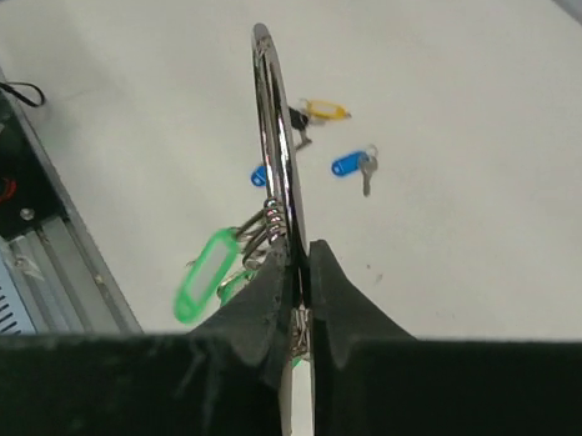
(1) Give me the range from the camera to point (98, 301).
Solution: approx. 52.1 cm
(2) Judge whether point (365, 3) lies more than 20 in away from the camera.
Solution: yes
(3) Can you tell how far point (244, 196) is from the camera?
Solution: approx. 56.3 cm
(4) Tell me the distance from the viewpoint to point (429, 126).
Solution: approx. 59.7 cm
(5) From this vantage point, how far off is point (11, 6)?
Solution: approx. 67.2 cm
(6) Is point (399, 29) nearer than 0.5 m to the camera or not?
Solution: no
